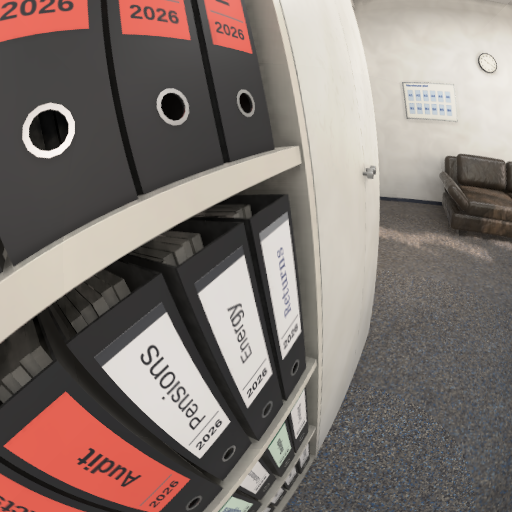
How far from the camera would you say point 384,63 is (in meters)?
2.404

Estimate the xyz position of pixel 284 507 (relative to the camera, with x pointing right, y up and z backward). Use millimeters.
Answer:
(117, -1035, -624)

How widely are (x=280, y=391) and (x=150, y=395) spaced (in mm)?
242

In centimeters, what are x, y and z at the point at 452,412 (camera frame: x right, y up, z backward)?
(98.2, -78.2, -76.6)

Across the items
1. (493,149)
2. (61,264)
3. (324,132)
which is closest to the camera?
(61,264)

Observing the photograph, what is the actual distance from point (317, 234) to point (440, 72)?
12.792 feet

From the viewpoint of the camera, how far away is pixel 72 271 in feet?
0.292

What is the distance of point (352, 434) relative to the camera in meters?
0.873

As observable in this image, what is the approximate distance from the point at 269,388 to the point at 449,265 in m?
2.293

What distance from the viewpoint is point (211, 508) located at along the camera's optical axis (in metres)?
0.206

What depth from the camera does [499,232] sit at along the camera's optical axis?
70.21 inches

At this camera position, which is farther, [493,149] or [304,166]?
[493,149]

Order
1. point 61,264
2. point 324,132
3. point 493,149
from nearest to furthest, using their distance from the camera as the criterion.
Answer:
point 61,264 → point 324,132 → point 493,149

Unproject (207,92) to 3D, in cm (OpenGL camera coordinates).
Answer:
(-3.8, 12.8, -16.0)

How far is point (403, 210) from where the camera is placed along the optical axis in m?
3.030

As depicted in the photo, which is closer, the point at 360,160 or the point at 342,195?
the point at 342,195

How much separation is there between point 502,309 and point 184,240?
2.170 m

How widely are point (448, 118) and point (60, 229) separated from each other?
403.0 cm

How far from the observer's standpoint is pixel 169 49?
0.122 metres

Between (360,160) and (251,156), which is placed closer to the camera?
(251,156)

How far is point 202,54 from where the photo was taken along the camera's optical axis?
0.152 meters

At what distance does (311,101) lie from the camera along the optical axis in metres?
0.267

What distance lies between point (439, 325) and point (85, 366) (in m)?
1.807
